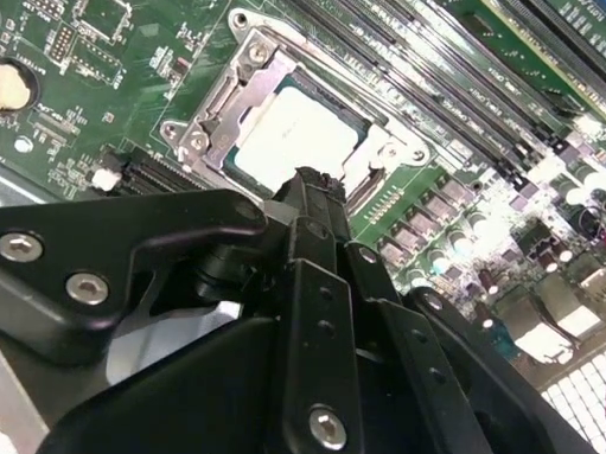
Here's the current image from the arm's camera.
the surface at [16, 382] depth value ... 6.2cm.
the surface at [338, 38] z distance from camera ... 18.3cm.
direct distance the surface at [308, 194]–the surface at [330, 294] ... 5.2cm.
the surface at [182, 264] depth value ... 10.6cm.
